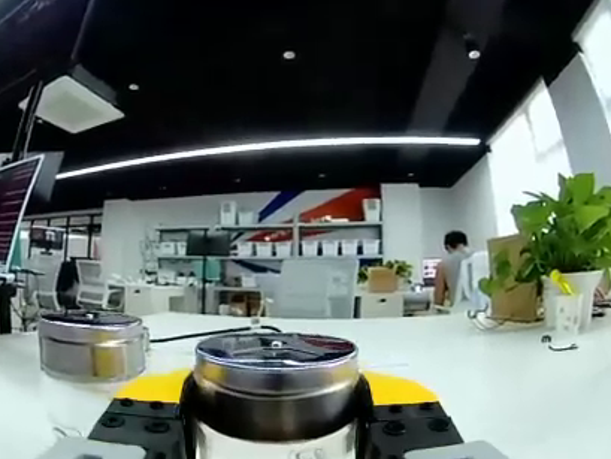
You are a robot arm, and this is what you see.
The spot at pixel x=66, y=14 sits 14.9 inches from the camera.
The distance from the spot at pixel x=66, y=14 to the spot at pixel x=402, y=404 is 29.7 inches.
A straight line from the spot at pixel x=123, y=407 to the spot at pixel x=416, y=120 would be 160.7 inches long.
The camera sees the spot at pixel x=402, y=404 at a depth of 3.1 inches.
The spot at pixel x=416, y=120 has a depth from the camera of 142.3 inches.
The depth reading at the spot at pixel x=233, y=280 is 204.8 inches.
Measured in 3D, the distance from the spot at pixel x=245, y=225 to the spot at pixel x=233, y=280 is 38.1 inches.
